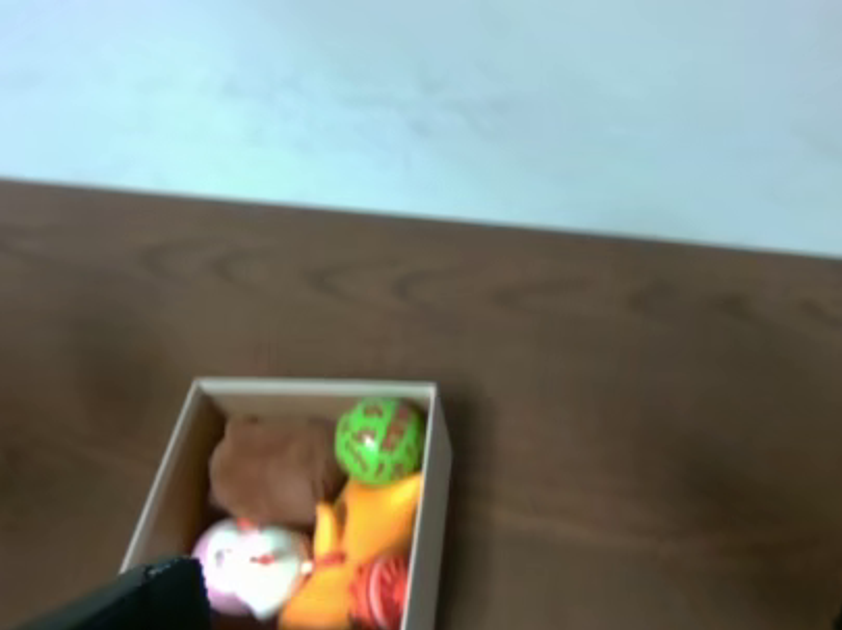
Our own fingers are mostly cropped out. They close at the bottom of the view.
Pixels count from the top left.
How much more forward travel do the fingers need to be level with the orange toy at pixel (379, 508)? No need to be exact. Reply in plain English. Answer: Estimated 0.32 m.
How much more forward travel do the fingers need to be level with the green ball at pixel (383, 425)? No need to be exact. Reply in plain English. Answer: Estimated 0.34 m.
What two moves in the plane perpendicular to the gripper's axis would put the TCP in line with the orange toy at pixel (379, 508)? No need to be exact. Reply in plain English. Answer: The alignment correction needed for the orange toy at pixel (379, 508) in the end effector's frame is 0.10 m to the left and 0.22 m down.
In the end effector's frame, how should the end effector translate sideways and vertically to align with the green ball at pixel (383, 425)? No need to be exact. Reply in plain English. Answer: It's 0.10 m to the left and 0.16 m down in the gripper's frame.
